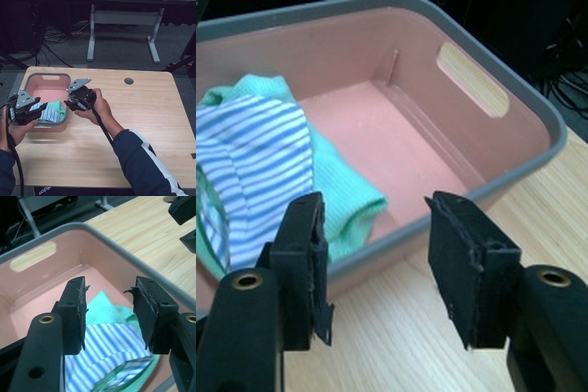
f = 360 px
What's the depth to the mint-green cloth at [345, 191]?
Approx. 24.3 cm.
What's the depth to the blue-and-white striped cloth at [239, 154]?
Approx. 24.4 cm.
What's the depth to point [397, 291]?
Approx. 25.1 cm.
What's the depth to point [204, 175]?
Approx. 22.6 cm.
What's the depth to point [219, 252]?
Approx. 21.2 cm.
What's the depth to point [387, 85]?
Approx. 36.4 cm.
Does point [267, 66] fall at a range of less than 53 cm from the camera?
Yes.
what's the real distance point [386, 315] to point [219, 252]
Approx. 11.6 cm.
